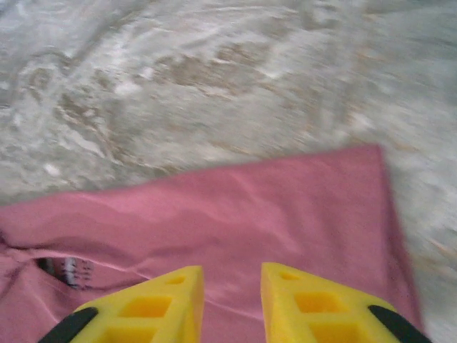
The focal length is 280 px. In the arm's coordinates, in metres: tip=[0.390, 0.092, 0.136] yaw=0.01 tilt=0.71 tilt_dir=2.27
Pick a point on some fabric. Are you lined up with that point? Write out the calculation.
Fabric: pixel (313, 214)
Where the gripper would land if lowered straight down: (312, 232)
Error right in the image ≈ 0.001 m
Error up in the image ≈ 0.013 m
Image right, in the arm's axes = (cos(yaw), sin(yaw)) = (cos(0.01), sin(0.01)) = (1.000, 0.010)
Image up, in the arm's axes = (-sin(yaw), cos(yaw)) = (-0.010, 1.000)
Move = error right × image right + error up × image up = 0.001 × (1.000, 0.010) + 0.013 × (-0.010, 1.000) = (0.001, 0.013) m
New position = tip + move = (0.390, 0.092) + (0.001, 0.013) = (0.391, 0.105) m
Length of the move = √(0.001² + 0.013²) = 0.013 m
Lined up (within 0.02 m)? 0.013 < 0.02, so yes
